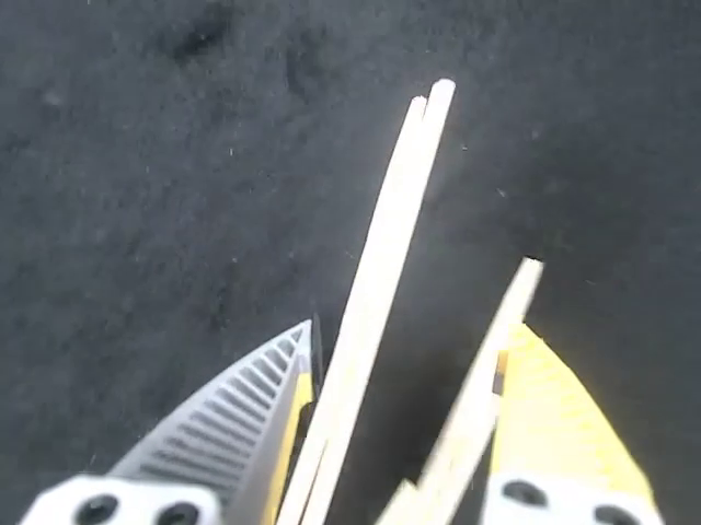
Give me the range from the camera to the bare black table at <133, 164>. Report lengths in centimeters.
Around 13 centimeters.
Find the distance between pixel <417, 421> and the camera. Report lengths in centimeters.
Somewhere near 15 centimeters.
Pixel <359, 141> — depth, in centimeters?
The depth is 14 centimeters.
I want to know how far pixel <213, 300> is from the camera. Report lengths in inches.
The camera is 5 inches from pixel <213, 300>.
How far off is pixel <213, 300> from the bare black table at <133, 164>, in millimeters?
Estimated: 42 millimeters.
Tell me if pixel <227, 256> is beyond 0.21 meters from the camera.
no
